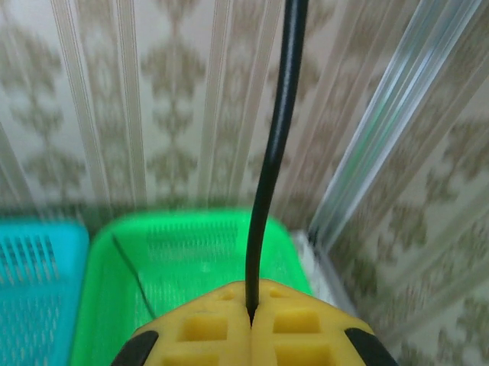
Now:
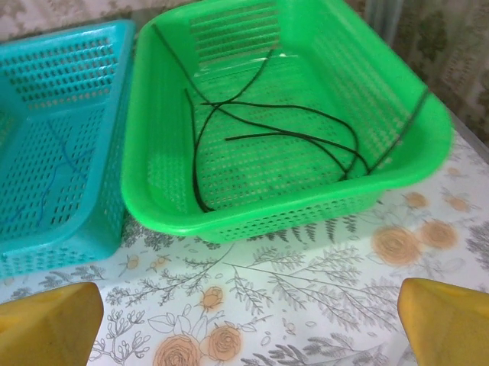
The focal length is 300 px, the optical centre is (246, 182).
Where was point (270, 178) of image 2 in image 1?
out of view
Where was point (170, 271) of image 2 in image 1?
out of view
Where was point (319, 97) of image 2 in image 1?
hidden
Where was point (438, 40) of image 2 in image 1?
[364, 285]
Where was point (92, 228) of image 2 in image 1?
out of view
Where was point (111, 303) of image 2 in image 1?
out of view
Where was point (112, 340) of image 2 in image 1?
out of view
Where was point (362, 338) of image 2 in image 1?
out of view
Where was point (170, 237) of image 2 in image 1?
out of view
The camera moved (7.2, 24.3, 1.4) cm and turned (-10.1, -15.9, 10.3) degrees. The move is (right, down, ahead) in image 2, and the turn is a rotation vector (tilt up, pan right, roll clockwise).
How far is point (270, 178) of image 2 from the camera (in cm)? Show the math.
Match in image 1: out of view, so can't triangulate
Estimated depth ≈ 33.8 cm
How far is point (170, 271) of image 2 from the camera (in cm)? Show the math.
Match in image 1: out of view, so can't triangulate
Estimated depth ≈ 29.1 cm
